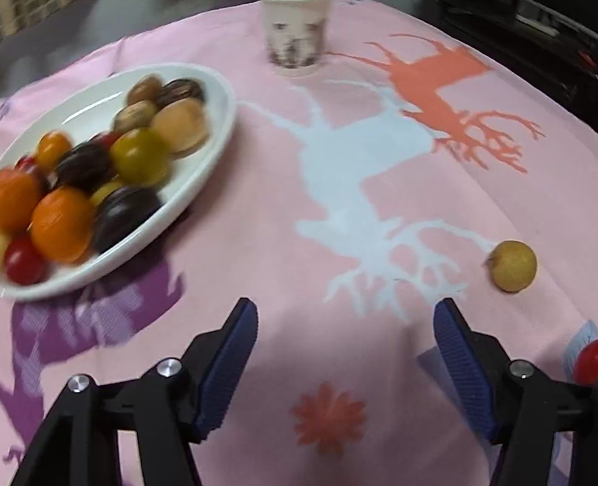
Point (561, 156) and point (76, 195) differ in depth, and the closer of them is point (76, 195).
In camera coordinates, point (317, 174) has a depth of 0.216 metres.
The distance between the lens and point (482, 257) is 0.169 metres.
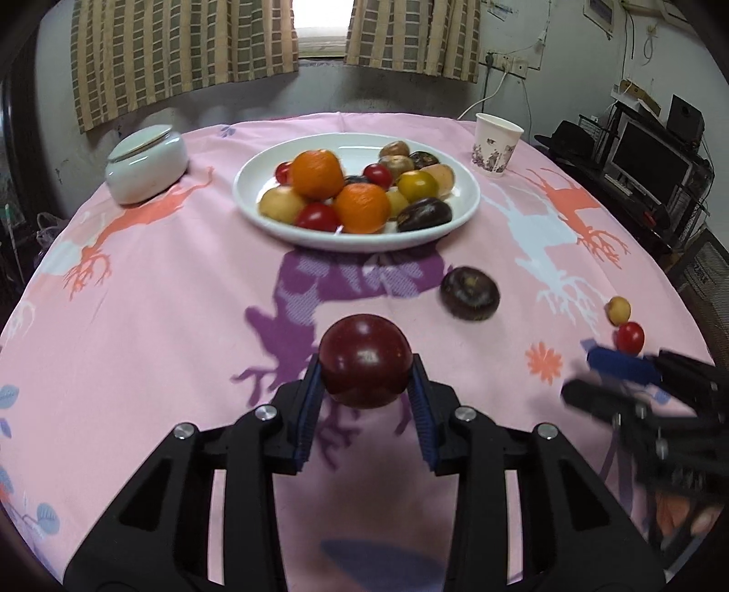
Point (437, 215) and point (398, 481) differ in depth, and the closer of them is point (398, 481).
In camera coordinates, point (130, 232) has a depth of 0.233 metres.
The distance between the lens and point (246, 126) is 0.440 metres.
